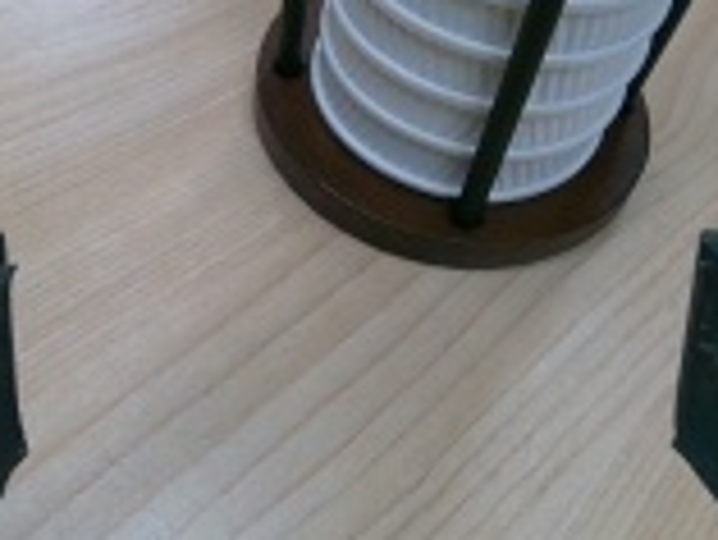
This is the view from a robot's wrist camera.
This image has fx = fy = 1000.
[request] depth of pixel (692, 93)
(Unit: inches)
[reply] Somewhere near 12.0 inches.
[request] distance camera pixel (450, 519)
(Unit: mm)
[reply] Somewhere near 213 millimetres.
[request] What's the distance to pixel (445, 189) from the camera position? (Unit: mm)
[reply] Roughly 245 millimetres.
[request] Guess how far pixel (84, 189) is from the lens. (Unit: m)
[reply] Close to 0.244 metres.
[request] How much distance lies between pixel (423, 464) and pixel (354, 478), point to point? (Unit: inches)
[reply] Looks like 0.6 inches.
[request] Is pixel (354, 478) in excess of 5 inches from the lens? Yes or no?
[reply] yes
